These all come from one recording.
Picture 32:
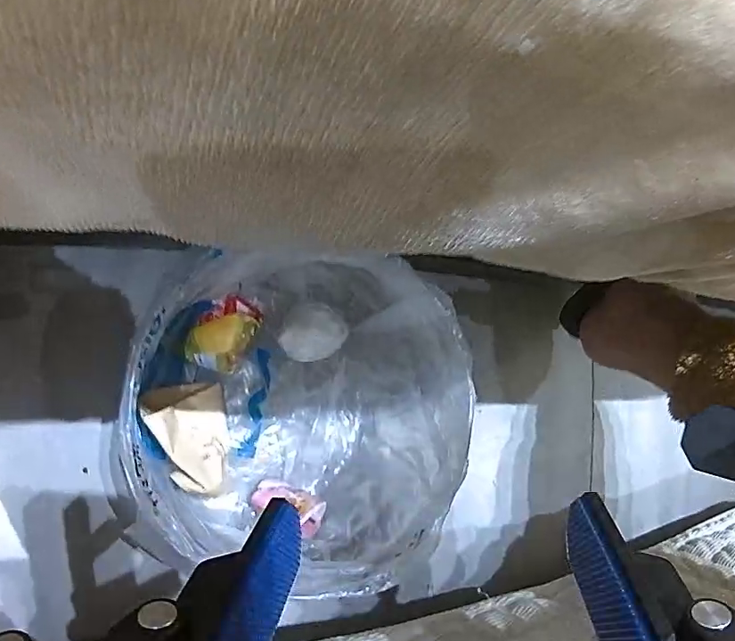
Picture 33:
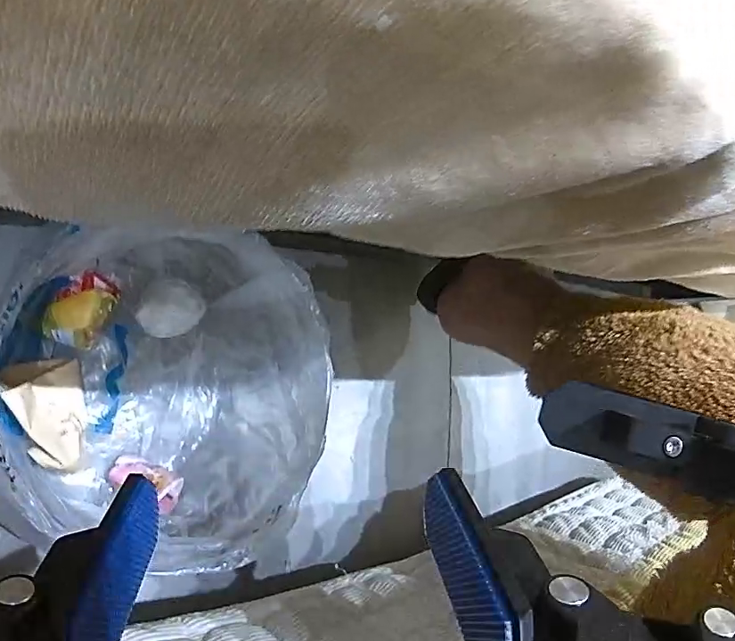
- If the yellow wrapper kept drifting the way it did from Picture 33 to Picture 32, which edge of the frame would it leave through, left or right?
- Right
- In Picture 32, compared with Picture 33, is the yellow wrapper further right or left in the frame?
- Right
